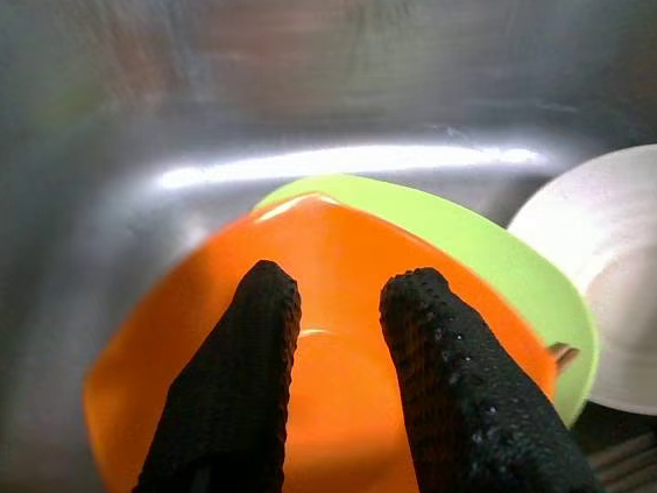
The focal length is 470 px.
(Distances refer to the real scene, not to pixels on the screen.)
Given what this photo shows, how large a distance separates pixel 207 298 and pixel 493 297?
12.4cm

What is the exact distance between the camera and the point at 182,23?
0.28 m

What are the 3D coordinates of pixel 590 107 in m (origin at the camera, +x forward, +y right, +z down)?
(0.341, 0.189, -0.100)

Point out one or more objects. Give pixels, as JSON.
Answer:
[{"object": "orange bowl", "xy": [336, 269]}, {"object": "green bowl", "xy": [487, 269]}]

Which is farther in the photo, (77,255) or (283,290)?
(77,255)

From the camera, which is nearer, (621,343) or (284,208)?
(284,208)

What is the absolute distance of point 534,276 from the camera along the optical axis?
27.5 cm

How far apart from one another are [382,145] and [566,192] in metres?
0.14

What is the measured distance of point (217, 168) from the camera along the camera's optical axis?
0.35m

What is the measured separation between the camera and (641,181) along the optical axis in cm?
28.8

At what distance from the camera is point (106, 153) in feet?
0.98

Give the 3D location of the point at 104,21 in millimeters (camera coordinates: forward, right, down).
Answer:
(261, -129, -129)

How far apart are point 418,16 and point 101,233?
0.841 feet

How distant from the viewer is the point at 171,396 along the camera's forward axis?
0.208 feet

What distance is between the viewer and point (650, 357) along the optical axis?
0.889 feet

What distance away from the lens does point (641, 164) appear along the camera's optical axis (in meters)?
0.29

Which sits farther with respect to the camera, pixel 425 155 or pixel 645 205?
pixel 425 155

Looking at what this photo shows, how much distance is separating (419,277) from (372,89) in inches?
10.99
